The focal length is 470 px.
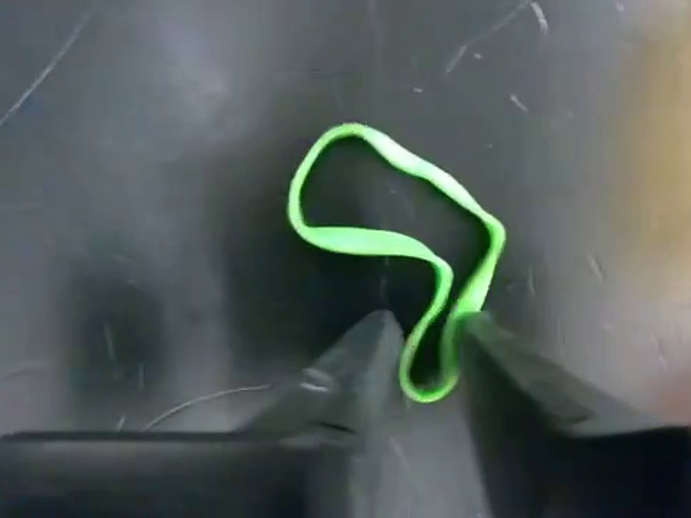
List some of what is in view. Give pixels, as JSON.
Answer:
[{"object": "thin green rubber band", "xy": [386, 245]}]

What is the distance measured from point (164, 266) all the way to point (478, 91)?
80mm

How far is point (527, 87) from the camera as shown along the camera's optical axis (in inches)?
4.20

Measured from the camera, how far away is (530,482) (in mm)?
67

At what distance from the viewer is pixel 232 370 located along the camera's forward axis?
0.107 metres

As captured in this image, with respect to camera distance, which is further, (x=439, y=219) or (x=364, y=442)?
(x=439, y=219)

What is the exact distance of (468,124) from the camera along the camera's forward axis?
0.349ft

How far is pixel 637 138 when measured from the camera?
111mm

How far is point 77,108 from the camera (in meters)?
0.099

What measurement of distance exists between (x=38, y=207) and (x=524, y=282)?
108 millimetres

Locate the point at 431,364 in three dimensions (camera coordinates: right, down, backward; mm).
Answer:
(21, 25, -111)

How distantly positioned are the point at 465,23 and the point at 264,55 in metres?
0.045

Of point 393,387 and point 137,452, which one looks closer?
point 137,452

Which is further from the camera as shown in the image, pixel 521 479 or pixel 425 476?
pixel 425 476

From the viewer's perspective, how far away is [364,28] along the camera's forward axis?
0.334 feet

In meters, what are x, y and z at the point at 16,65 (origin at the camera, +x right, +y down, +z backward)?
(-0.064, -0.038, -0.097)

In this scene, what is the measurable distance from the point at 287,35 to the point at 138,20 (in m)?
0.029

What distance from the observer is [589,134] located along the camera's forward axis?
0.110 m
